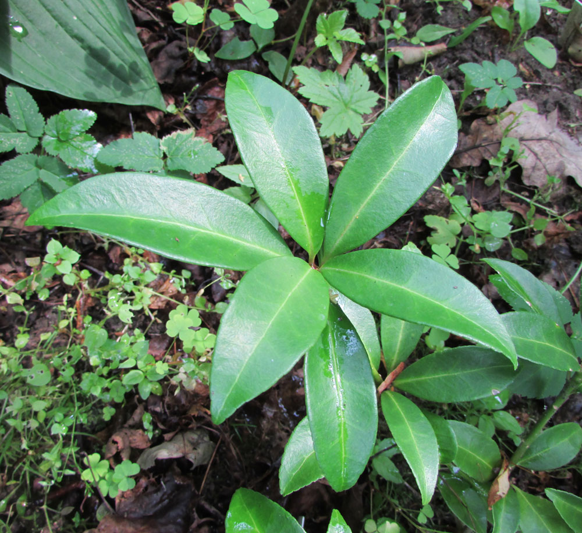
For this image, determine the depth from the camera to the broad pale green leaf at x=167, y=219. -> 0.159m
